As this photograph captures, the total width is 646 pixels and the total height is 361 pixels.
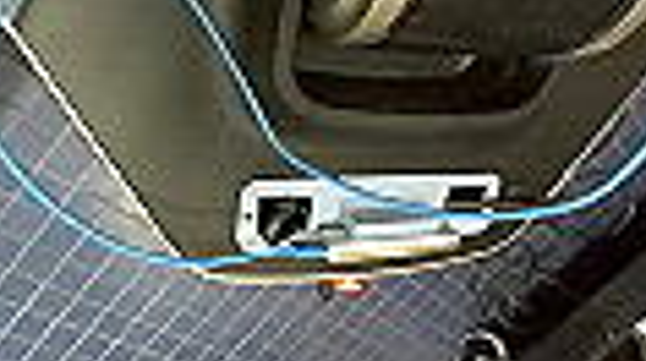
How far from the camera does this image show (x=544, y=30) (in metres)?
0.28

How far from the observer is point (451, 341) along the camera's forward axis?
1.13 metres

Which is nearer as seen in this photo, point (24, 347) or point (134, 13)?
point (134, 13)

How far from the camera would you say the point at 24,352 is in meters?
0.68

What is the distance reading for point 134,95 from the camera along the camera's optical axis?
0.28 metres

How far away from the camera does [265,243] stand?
0.34 meters

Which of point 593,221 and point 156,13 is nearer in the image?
point 156,13

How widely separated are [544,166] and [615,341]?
2.357 ft

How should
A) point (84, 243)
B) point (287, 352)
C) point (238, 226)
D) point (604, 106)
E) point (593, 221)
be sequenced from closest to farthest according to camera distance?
point (238, 226)
point (604, 106)
point (84, 243)
point (287, 352)
point (593, 221)

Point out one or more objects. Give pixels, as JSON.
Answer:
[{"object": "blue cable", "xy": [2, 150]}]

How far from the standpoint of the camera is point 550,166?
441 millimetres

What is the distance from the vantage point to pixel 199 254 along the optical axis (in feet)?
1.09

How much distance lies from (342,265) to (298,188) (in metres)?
0.08

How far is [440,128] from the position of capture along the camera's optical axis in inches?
13.78

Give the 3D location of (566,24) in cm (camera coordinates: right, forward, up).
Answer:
(13.0, 28.3, 8.4)

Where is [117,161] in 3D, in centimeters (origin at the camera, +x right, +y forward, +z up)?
(-12.6, 29.1, 1.2)

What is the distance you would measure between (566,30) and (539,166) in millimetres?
172

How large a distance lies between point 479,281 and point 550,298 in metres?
0.23
